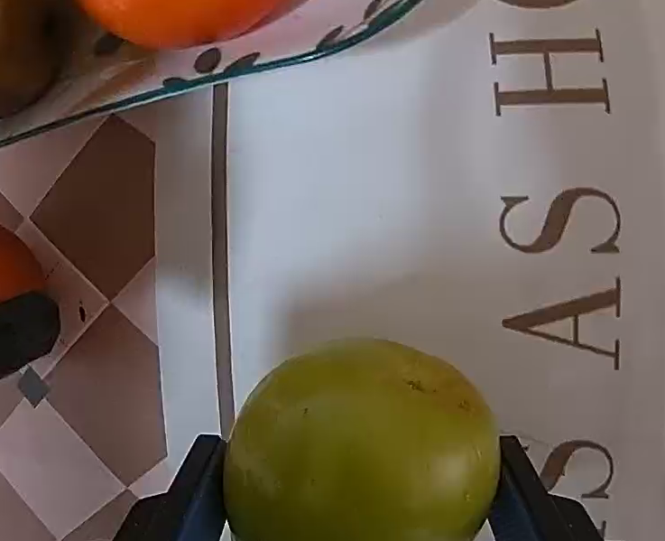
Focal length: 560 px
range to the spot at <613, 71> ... 115 mm.
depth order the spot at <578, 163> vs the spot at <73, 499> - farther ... The spot at <73, 499>.
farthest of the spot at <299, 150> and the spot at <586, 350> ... The spot at <299, 150>.
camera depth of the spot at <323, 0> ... 126 mm.
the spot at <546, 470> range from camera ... 120 mm.
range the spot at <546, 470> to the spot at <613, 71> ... 97 mm.
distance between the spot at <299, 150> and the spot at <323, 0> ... 39 mm.
